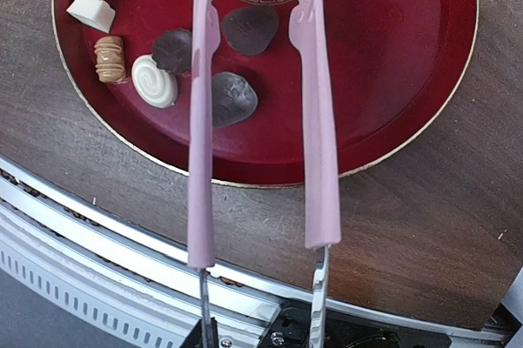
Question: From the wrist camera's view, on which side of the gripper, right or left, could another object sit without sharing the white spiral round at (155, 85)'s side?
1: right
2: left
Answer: 1

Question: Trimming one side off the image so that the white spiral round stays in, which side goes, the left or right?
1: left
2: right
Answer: 2

